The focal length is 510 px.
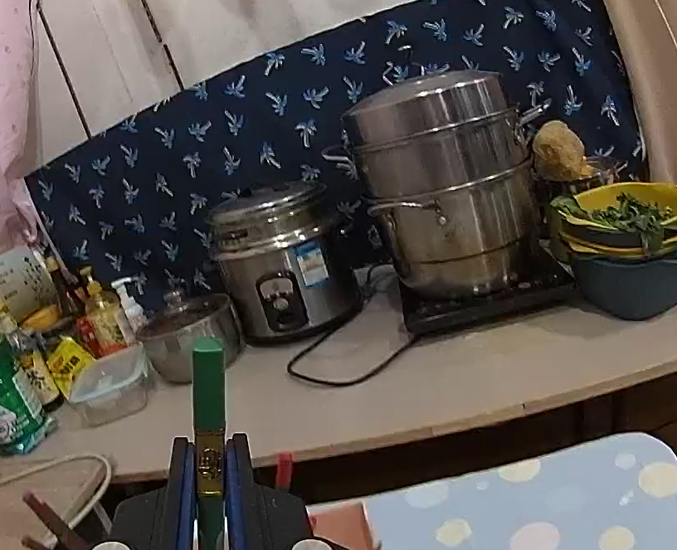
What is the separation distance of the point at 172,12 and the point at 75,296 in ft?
2.435

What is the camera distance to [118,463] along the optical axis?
676 millimetres

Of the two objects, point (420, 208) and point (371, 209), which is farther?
point (371, 209)

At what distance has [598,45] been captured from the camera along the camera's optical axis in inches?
35.42

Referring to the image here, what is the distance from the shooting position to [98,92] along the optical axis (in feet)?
3.831

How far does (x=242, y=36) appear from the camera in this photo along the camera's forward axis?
3.685 feet

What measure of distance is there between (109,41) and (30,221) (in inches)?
20.56

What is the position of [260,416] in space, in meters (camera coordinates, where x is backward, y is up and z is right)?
(-0.707, -0.202, -0.108)

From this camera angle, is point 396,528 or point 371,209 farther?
point 371,209

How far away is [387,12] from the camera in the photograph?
0.983 metres

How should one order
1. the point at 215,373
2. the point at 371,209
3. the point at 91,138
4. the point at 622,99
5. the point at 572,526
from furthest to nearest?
1. the point at 91,138
2. the point at 622,99
3. the point at 371,209
4. the point at 572,526
5. the point at 215,373

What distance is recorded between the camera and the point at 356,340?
87.5 centimetres

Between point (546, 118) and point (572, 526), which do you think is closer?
point (572, 526)

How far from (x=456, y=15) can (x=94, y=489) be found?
1097 millimetres

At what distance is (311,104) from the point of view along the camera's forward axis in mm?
1053

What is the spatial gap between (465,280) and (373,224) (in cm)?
40.3

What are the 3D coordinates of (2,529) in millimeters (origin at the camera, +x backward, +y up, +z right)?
(-503, -333, -425)

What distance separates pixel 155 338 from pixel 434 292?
0.485 metres

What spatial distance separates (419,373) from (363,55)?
2.193 ft

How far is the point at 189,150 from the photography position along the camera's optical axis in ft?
3.616

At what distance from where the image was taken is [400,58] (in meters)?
1.012

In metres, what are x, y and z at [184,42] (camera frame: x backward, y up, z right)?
(-1.129, 0.577, -0.343)

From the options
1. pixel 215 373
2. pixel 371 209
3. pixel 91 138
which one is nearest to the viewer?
pixel 215 373
